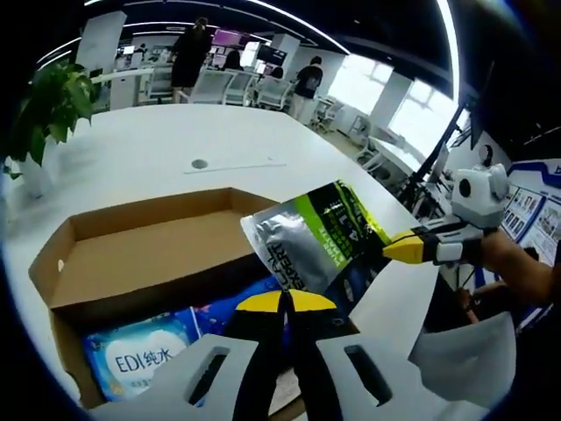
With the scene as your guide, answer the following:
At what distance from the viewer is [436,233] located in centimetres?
17.1

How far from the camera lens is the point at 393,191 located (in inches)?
87.05

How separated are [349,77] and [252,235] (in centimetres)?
610.7

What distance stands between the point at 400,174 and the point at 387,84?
3515 mm

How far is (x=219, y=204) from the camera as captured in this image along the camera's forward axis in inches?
11.68

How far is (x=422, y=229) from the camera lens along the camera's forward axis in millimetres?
184

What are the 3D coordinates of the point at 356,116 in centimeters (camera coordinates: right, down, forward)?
(191.4, -255.8, 443.3)

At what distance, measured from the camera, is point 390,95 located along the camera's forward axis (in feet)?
12.318

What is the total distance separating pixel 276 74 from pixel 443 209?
3375 millimetres

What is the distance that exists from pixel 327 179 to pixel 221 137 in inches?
14.31

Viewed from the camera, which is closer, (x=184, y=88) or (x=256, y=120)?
(x=256, y=120)

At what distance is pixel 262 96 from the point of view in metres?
2.787

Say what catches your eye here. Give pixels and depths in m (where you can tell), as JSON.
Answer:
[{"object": "soft blue wipes pack", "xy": [145, 355]}, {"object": "box", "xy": [140, 254], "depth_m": 0.157}, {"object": "pouch", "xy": [320, 241], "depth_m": 0.153}]

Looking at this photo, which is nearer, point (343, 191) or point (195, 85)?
point (343, 191)

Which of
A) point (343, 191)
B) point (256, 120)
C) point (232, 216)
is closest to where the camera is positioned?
point (343, 191)

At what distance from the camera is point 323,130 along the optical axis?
441.9cm

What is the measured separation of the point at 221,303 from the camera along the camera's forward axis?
0.554 feet

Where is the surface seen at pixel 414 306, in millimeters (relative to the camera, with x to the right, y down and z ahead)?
(285, 220, 300)
